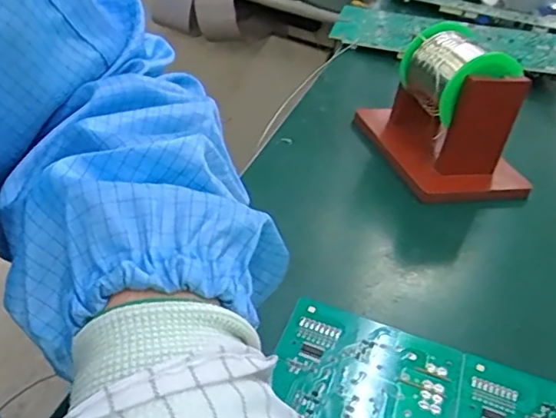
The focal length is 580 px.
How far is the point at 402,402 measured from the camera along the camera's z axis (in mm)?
251

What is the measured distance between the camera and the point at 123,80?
0.886 feet

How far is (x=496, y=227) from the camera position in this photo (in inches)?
18.85

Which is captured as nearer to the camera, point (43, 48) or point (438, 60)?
point (43, 48)

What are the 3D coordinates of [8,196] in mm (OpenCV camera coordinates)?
(-115, -5, 250)

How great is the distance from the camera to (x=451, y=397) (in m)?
0.255

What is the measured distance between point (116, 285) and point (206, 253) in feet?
0.099

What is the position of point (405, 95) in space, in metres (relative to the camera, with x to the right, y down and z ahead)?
(0.111, -0.098, 0.507)

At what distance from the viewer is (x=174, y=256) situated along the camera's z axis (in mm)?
185

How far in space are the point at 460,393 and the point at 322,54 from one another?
3.141 feet

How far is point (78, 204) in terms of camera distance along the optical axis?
0.188m

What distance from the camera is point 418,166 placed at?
46.8 cm

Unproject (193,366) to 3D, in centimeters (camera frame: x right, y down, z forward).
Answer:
(-2.3, 4.3, 15.9)

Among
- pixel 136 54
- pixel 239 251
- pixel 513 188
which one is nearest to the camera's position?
pixel 239 251

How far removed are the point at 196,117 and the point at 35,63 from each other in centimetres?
7.1

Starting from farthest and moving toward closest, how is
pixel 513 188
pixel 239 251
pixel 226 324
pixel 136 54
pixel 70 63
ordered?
pixel 513 188 → pixel 136 54 → pixel 70 63 → pixel 239 251 → pixel 226 324

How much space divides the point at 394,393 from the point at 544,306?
12.22 inches

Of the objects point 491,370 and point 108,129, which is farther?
point 491,370

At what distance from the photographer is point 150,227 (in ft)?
0.622

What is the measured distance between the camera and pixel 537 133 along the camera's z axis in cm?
68.2

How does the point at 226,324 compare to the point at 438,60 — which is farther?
the point at 438,60

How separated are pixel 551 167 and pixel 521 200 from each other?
0.871 feet

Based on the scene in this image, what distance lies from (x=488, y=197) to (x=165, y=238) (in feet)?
1.065
